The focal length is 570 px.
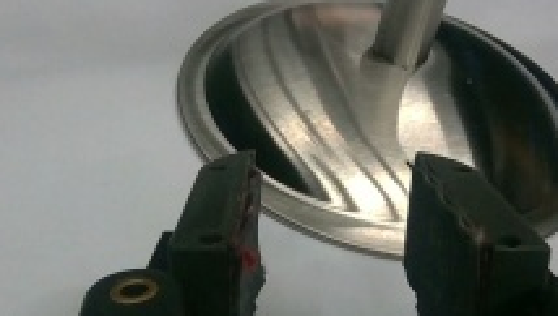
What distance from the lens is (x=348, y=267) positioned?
0.480 ft

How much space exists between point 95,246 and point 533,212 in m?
0.124

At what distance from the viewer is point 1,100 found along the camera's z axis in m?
0.179

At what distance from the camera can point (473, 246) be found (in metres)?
0.075

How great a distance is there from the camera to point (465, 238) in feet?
0.253

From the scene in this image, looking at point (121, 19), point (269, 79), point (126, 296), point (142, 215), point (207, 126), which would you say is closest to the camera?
point (126, 296)

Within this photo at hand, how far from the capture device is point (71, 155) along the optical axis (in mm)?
165

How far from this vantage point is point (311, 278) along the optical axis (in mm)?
142

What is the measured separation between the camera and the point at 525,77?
214 millimetres

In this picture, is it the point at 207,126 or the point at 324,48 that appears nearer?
the point at 207,126

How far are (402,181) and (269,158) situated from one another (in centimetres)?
4.0

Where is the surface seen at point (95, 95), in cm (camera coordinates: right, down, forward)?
(-6.1, -2.1, 18.7)

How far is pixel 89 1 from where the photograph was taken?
0.755ft

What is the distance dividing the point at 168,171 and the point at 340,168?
0.167ft

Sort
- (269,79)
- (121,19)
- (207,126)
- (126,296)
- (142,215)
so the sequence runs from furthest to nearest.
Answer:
(121,19) → (269,79) → (207,126) → (142,215) → (126,296)

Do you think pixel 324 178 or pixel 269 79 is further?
pixel 269 79

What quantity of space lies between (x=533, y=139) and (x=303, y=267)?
0.317ft

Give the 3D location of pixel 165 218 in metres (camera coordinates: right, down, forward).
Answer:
(-0.030, 0.016, 0.151)

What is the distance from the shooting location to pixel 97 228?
14.6 cm

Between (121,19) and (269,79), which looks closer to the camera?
(269,79)

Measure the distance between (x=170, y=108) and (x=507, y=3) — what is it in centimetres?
17.9

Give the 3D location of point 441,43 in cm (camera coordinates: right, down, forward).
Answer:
(6.3, -4.4, 22.0)
